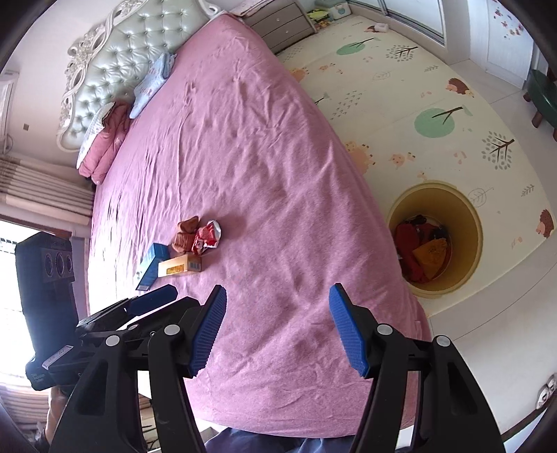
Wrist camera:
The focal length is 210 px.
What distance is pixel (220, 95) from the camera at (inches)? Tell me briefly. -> The camera sees pixel (220, 95) at a depth of 20.8 inches.
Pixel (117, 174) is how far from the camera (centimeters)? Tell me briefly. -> The camera sees pixel (117, 174) at a depth of 109.2 centimeters.
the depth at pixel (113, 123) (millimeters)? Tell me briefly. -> The depth of pixel (113, 123) is 1133 millimeters.
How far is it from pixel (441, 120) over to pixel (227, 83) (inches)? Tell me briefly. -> The estimated distance from pixel (227, 83) to pixel (441, 120) is 34.4 inches.
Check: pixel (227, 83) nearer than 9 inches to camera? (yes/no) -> no
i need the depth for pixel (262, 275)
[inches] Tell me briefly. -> Pixel (262, 275) appears at a camera distance of 13.6 inches.
